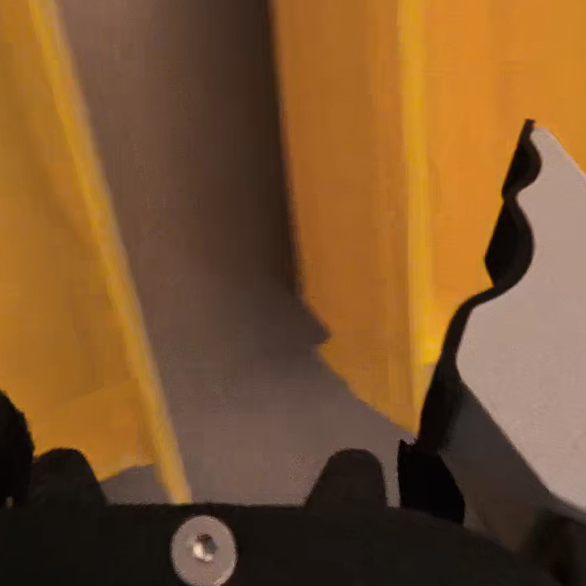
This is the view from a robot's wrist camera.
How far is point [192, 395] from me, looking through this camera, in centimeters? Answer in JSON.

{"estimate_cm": 35}

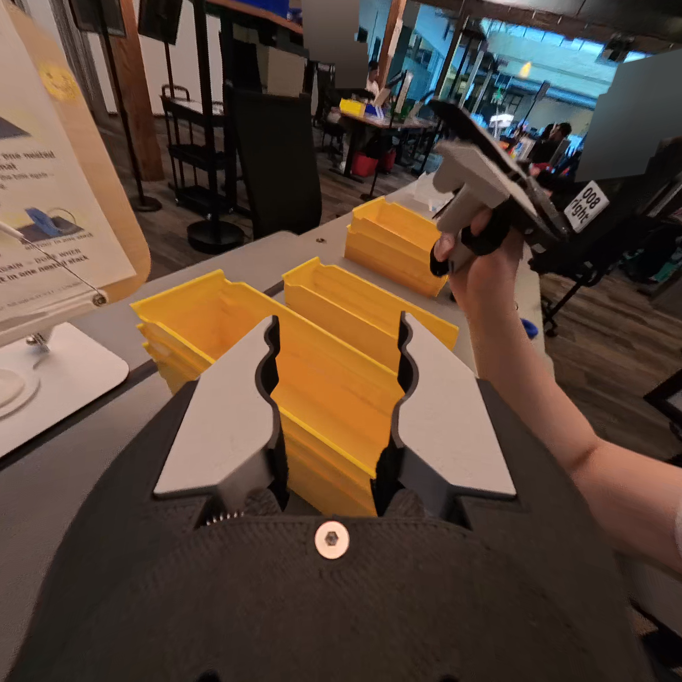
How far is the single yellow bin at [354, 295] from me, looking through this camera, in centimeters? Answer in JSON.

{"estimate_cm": 52}

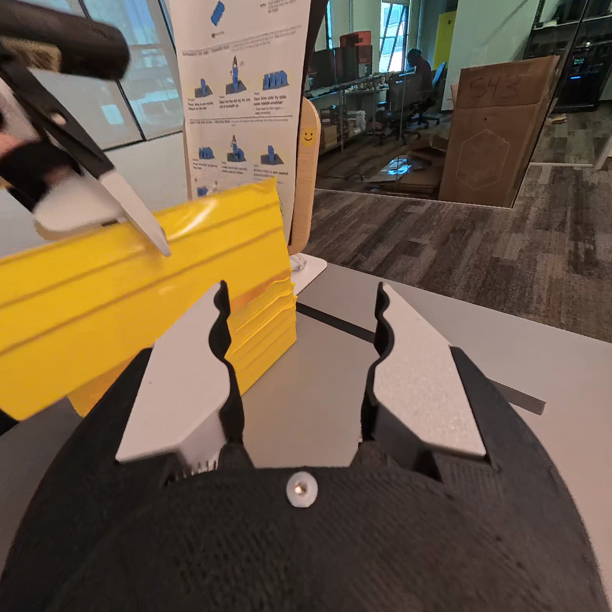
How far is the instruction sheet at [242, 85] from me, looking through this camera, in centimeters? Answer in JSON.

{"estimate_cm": 43}

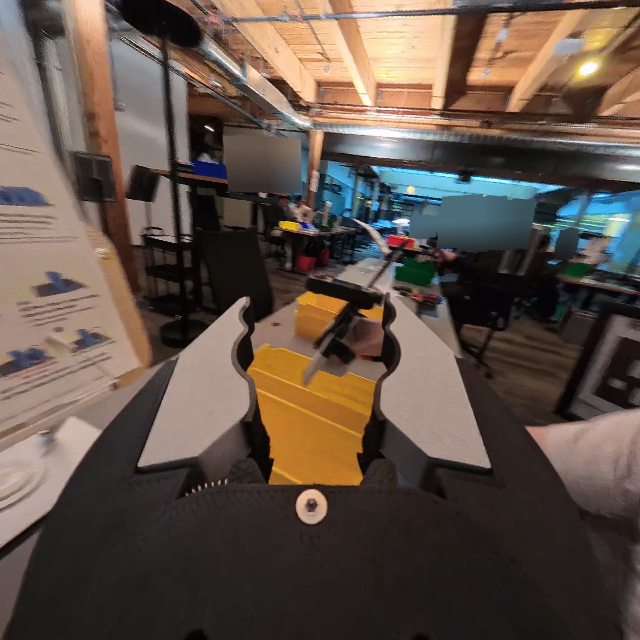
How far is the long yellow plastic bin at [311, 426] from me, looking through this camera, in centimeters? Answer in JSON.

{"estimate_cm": 38}

